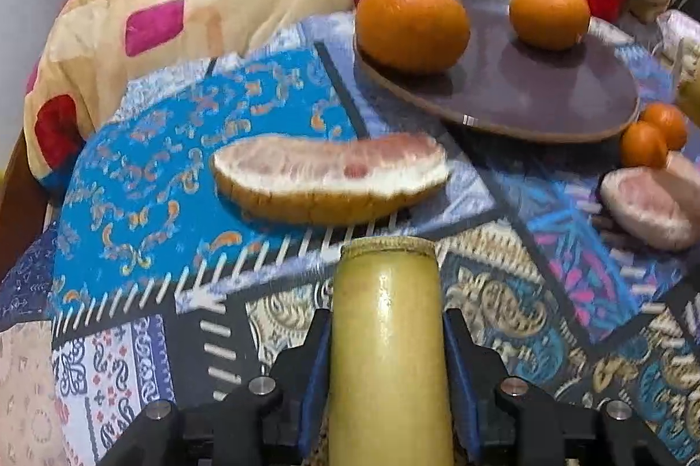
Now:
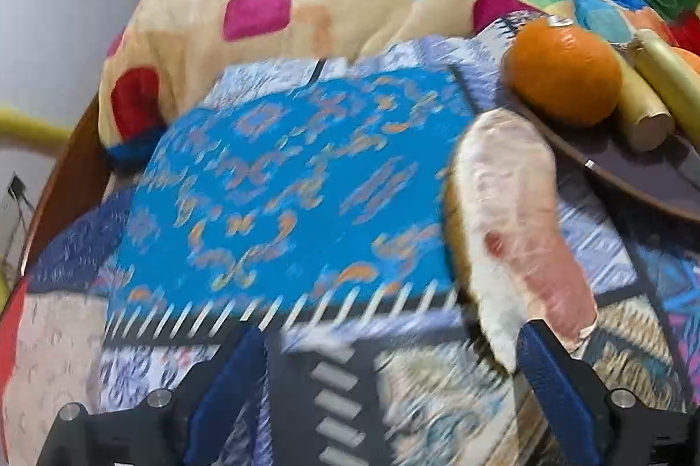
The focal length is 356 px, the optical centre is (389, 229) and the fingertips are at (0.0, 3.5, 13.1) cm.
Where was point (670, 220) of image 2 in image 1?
[535, 145]
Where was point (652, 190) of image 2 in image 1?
[509, 120]
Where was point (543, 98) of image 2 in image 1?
[390, 56]
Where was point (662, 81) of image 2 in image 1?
[523, 18]
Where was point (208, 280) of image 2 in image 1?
[118, 270]
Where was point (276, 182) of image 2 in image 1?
[164, 177]
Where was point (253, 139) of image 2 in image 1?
[145, 144]
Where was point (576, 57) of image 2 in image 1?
[411, 12]
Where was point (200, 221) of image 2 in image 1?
[108, 223]
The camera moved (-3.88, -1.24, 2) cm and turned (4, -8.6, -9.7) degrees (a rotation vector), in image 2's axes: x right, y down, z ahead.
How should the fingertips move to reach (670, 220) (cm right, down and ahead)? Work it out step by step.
In image 1: (535, 145)
Lens distortion: too large to triangulate
Depth ≈ 14.7 cm
Right of the camera ≈ 15.1 cm
Down from the camera ≈ -0.5 cm
From the fingertips = (right, down, depth) - fingertips = (15.1, -0.5, 14.7) - (0.0, 3.5, 13.1) = (15.1, -4.0, 1.6) cm
Between the fingers? no
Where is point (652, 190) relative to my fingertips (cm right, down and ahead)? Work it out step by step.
In image 1: (509, 120)
Lens distortion: too large to triangulate
Depth ≈ 14.9 cm
Right of the camera ≈ 13.9 cm
Down from the camera ≈ -2.1 cm
From the fingertips = (right, down, depth) - fingertips = (13.9, -2.1, 14.9) - (0.0, 3.5, 13.1) = (13.9, -5.6, 1.8) cm
Between the fingers? no
